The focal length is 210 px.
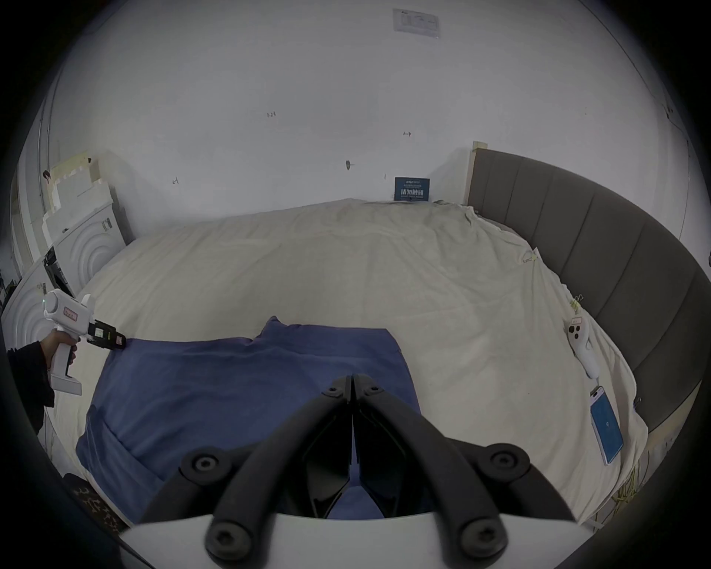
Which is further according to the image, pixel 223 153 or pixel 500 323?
pixel 223 153

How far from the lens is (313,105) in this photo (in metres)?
0.689

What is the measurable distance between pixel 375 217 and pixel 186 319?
2.121 feet

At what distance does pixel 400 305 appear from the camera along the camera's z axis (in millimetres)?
376

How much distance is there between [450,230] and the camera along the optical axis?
0.620 m

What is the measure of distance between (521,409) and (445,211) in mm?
761

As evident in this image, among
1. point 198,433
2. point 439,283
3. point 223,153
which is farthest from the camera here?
point 223,153

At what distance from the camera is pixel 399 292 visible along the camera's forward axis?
0.402 m

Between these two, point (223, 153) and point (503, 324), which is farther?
point (223, 153)

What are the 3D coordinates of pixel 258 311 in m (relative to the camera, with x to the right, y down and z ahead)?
(-0.188, 0.051, 0.376)

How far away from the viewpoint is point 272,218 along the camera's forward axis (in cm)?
81.1

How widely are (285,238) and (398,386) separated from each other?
0.532 metres

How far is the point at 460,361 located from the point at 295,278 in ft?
1.188

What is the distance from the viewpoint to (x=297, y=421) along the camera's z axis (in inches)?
2.50

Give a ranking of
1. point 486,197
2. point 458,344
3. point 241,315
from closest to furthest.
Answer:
point 458,344
point 241,315
point 486,197

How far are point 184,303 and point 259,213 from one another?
0.634m

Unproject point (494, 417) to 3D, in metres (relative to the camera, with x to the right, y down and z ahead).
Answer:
(0.187, 0.179, 0.208)

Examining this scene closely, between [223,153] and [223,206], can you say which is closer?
[223,153]

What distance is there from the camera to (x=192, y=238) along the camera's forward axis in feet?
2.300

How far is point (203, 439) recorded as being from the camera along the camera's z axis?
0.604 feet

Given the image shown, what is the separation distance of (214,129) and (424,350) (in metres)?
1.232

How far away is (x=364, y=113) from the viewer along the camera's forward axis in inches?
28.60

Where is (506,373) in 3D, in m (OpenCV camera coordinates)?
(0.232, 0.136, 0.251)
